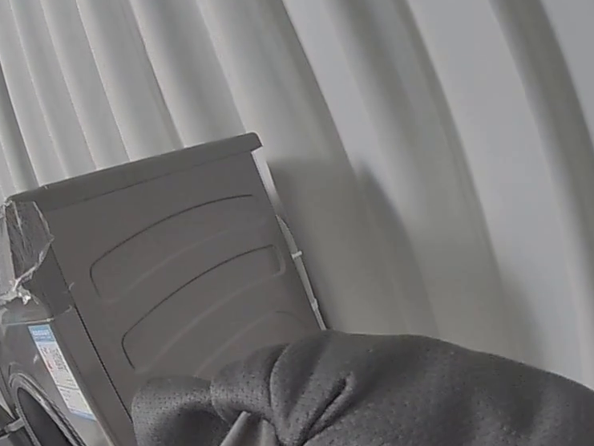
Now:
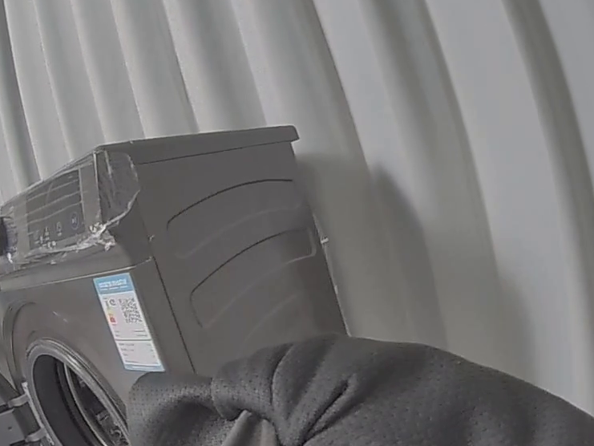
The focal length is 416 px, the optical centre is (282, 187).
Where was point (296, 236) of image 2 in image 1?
[261, 254]
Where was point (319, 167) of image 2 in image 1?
[296, 172]
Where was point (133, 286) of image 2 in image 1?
[55, 337]
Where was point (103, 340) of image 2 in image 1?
[50, 382]
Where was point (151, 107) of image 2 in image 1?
[129, 121]
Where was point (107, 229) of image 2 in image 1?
[21, 282]
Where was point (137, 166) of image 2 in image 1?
[48, 214]
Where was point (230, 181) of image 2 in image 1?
[170, 209]
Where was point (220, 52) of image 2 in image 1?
[188, 57]
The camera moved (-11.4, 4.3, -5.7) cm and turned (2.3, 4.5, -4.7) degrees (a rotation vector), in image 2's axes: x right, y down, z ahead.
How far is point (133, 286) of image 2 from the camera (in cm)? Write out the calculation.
In image 1: (55, 337)
Lens distortion: too large to triangulate
Depth by eye ≈ 39.7 cm
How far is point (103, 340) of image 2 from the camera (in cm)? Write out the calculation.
In image 1: (50, 382)
Lens distortion: too large to triangulate
Depth by eye ≈ 44.9 cm
